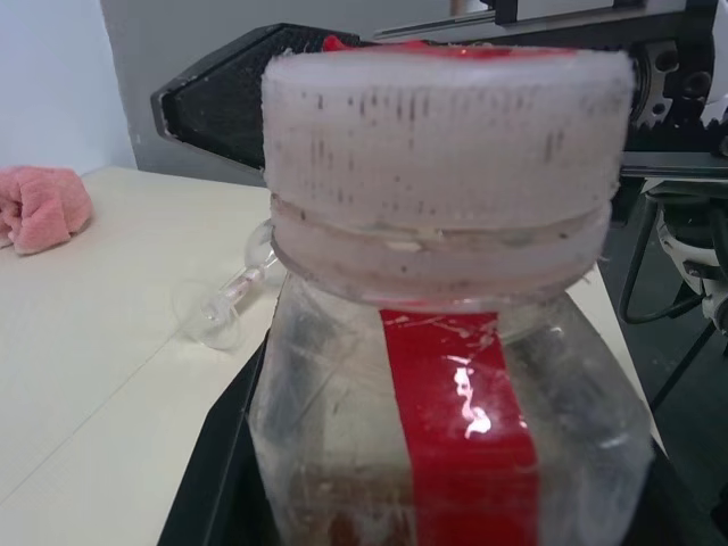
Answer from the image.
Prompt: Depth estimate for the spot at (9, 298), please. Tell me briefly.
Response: 42.5 cm from the camera.

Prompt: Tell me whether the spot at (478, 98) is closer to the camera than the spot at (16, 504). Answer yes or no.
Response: yes

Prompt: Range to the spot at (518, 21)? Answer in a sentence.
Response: Its depth is about 8.8 cm.

